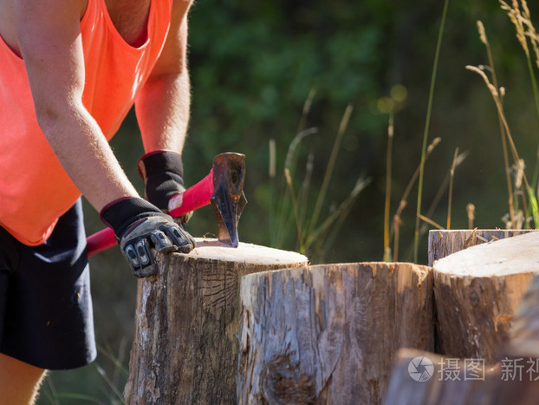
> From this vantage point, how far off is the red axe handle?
Roughly 202 centimeters.
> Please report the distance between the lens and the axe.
It's roughly 198 centimeters from the lens.
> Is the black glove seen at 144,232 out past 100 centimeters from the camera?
yes
